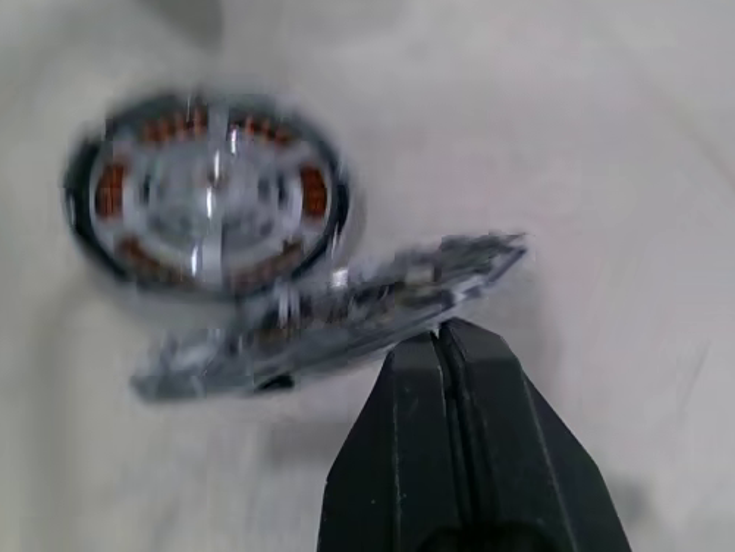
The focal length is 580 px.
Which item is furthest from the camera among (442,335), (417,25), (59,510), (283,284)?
(417,25)

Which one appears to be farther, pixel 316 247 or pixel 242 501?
pixel 316 247

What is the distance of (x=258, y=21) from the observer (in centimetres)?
26.5

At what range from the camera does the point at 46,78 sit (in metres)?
0.226

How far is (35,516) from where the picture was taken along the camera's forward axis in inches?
6.00

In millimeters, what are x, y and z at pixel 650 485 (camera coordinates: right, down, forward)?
(93, 69, 183)

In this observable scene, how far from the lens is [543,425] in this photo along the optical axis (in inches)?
2.71

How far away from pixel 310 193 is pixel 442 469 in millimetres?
160

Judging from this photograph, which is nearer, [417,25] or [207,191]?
[207,191]

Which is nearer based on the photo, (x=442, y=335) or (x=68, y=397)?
(x=442, y=335)

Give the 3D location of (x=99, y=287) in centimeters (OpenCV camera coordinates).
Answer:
(-8.6, 0.4, 18.8)

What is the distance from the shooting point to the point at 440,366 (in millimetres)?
79

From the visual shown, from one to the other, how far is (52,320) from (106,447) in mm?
45

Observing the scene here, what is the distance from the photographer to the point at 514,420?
67 millimetres

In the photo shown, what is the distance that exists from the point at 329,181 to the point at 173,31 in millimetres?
104

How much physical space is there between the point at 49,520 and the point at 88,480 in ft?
0.043

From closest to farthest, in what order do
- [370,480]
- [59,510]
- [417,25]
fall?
1. [370,480]
2. [59,510]
3. [417,25]

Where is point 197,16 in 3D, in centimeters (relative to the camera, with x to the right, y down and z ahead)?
(-7.4, -11.3, 25.9)

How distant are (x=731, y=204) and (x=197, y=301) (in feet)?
0.772

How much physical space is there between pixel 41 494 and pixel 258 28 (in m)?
0.204

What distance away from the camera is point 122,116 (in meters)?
0.209

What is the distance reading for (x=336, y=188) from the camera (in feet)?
0.702

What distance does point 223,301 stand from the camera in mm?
191
